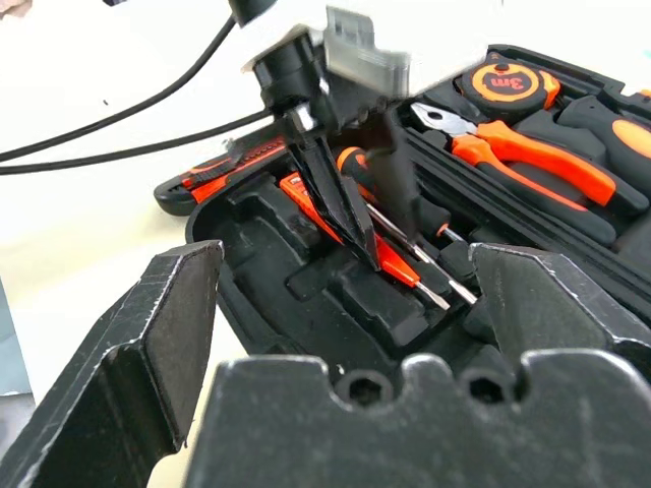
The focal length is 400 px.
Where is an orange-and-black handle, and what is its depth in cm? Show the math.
Pixel: (473, 149)
Edge pixels: (455, 138), (613, 242)
Apparent size = sqrt((613 - 455)^2 + (242 - 138)^2) = 189 px
Real size: about 10.3 cm
Depth = focal length * real size / apparent size = 400 * 10.3 / 189 = 21.8 cm
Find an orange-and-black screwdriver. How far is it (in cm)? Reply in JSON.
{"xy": [392, 263], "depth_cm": 20.2}
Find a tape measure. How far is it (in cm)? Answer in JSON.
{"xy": [505, 88], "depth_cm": 27.7}
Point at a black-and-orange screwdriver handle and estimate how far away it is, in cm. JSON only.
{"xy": [600, 185], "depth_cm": 21.7}
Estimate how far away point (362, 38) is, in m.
0.114
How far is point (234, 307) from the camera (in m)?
0.195
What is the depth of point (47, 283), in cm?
24.4
